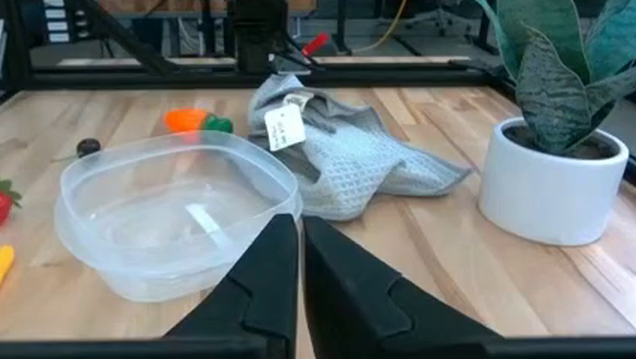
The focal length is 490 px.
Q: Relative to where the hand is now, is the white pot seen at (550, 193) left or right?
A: Right
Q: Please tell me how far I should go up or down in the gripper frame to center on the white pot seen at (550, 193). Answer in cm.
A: 10.4cm down
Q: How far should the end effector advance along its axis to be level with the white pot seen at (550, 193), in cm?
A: Approx. 24.0cm
